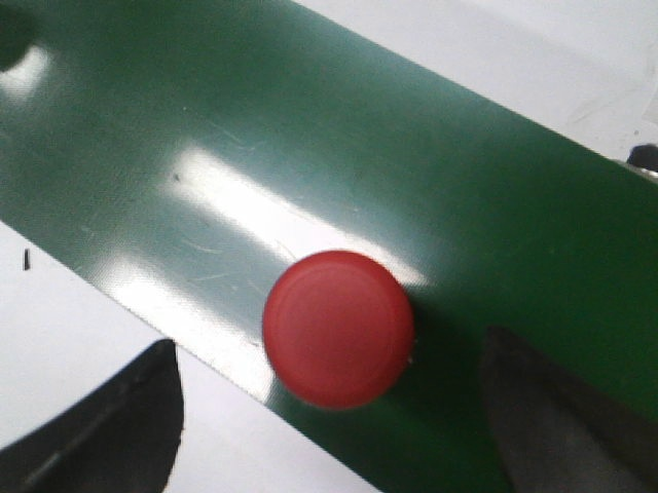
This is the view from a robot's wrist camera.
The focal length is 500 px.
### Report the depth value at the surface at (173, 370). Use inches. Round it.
Its depth is about 4 inches.

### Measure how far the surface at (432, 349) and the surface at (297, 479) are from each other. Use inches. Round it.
Just about 5 inches.

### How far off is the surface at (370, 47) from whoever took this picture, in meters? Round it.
Looks like 0.21 meters.

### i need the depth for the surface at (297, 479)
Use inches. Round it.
Roughly 10 inches.

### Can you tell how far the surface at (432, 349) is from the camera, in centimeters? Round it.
19 centimeters or so.

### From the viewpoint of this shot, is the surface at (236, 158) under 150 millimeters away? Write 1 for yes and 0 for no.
0

